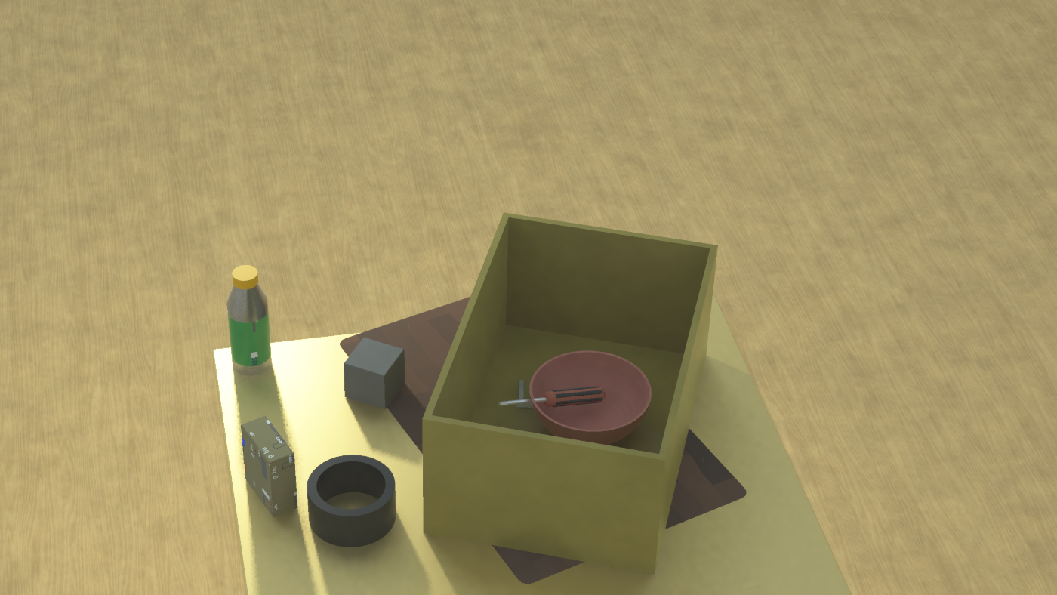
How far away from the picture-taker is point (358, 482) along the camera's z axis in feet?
7.355

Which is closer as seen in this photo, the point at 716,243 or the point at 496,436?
the point at 496,436

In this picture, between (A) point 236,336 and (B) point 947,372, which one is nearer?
(A) point 236,336

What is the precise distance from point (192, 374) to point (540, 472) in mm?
1679

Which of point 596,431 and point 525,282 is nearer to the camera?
point 596,431

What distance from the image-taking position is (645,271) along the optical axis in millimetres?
2386

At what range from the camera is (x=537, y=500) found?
7.002ft

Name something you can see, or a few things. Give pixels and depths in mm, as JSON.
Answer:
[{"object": "bottle", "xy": [248, 323], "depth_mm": 2351}, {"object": "block", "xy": [374, 373], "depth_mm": 2331}]

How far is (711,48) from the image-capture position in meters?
4.604

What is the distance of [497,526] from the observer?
2172 mm

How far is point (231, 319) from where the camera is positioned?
235.7 cm

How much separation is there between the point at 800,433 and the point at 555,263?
1292 millimetres

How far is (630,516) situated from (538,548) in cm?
12.2

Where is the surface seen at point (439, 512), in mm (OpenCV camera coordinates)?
(-98, 235, 2178)

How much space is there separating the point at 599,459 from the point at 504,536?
0.170 meters

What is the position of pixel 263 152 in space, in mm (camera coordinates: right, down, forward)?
(-562, -307, 4226)

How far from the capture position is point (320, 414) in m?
2.351

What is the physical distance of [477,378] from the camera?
2.344 meters
